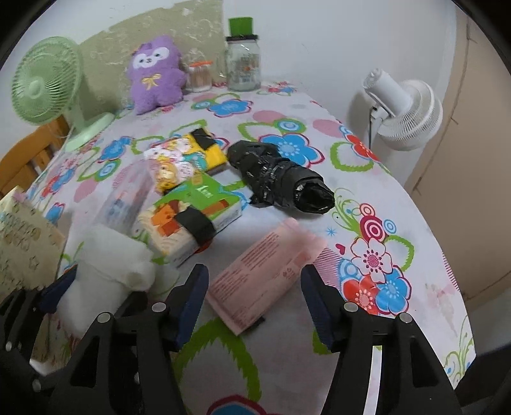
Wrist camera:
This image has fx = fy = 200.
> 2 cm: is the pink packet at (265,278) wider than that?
yes
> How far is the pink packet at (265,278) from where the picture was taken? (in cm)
12.9 cm
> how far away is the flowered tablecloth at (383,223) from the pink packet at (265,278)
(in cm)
12.3 cm
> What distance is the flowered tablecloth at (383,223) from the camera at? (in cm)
15.7 cm
